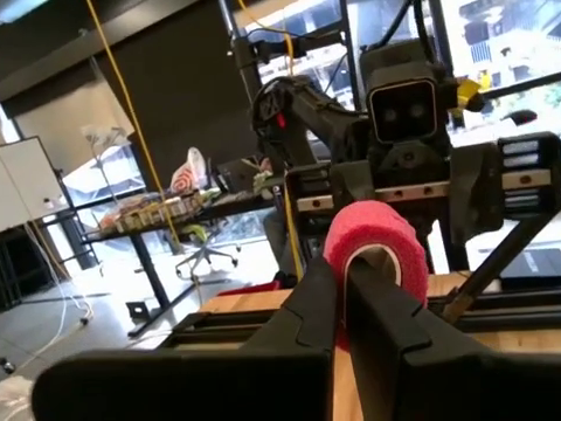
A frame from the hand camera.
What's the camera depth reading for the spot at (129, 146)?
Answer: 12.8 feet.
Give me the range from the camera to the spot at (118, 143).
Answer: 12.8 feet.
I'm trying to tell which is farther from the camera, the spot at (82, 187) or the roll @ (374, 244).
Answer: The spot at (82, 187).
How far off is the spot at (437, 197) from whoever took this picture?
Answer: 0.9 feet.
Need depth of the spot at (394, 244) from the camera.
Answer: 0.3 feet.
Let me know the depth of the spot at (69, 109).
Answer: 13.1 feet.
